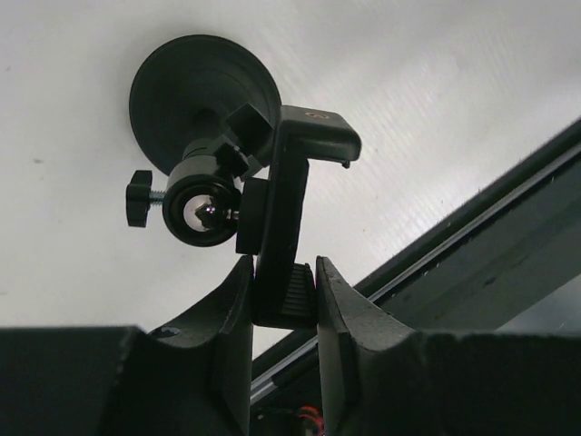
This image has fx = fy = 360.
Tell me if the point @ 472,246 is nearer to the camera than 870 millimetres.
Yep.

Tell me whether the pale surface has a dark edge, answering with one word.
Yes

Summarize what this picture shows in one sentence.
Two dark gripper fingers are closed in on the end of a black clamp-style holder with a round base, which sits on a pale surface.

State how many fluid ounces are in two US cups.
Two US cups hold 16 US fluid ounces.

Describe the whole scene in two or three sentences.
A black holder with a round base, a swivel joint and a small side knob stands on a light grey surface. Two dark gripper fingers reach in from the bottom of the view around the lower end of its clamp. A dark edge runs diagonally across the lower right, and a bit of something red shows at the bottom.

